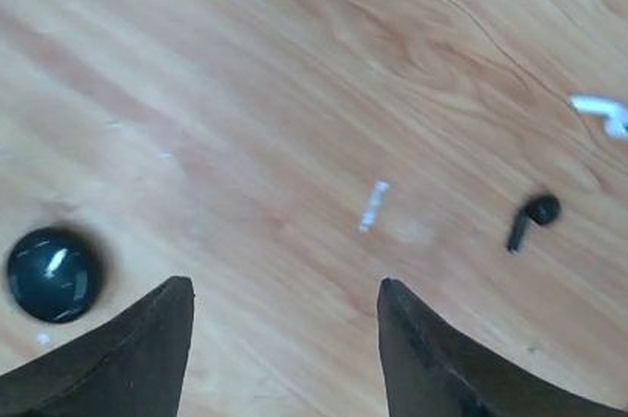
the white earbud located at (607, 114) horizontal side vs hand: right
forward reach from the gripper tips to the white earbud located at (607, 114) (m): 0.13
